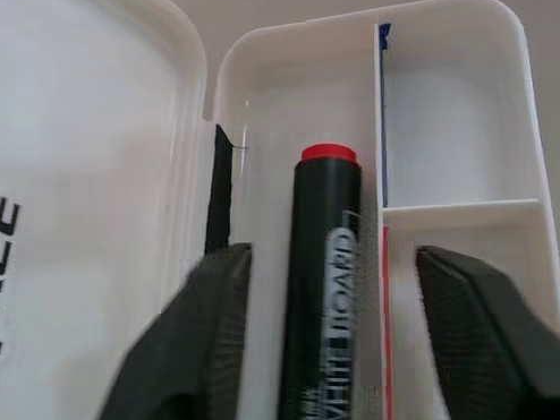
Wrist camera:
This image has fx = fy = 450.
Question: How far does the red marker at (x=324, y=292) lie from the point of view of this shot? In meters, please.
Answer: 0.109 m

Question: Estimate the camera's range to point (x=242, y=52). In meters, please.
Answer: 0.146 m

Question: Let me know the depth of point (x=186, y=30). In meters, please.
Answer: 0.151 m

Question: Determine whether point (x=133, y=301) is positioned at a distance of less than 0.2 m from the camera.
Answer: yes

Question: Say the depth of point (x=368, y=348). In meters, please.
Answer: 0.113 m

Question: Depth of point (x=333, y=166) from the viewer? In meters, please.
Answer: 0.118 m

Question: Can you tell how far point (x=393, y=49) is from the camera? In meters, please.
Answer: 0.136 m

